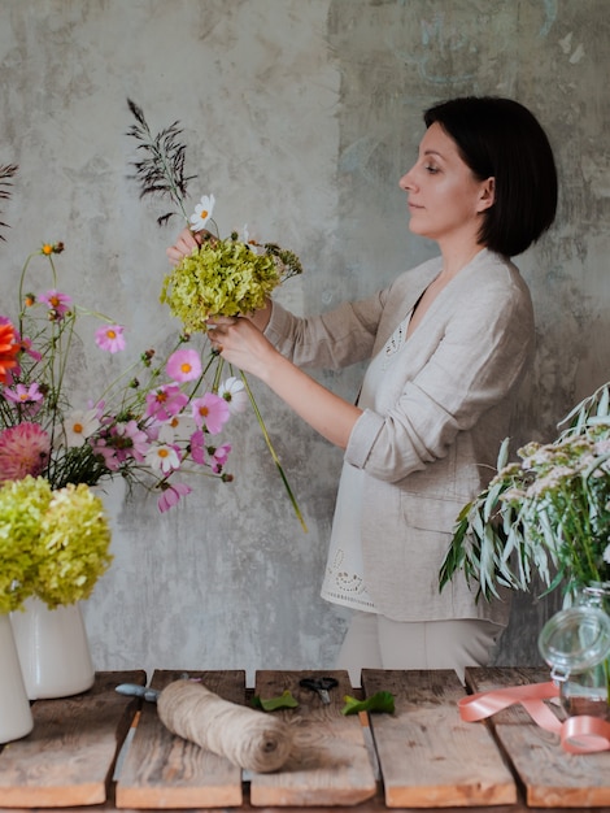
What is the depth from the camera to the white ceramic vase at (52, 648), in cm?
179.8
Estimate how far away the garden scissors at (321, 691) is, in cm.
189.7
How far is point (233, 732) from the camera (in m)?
1.529
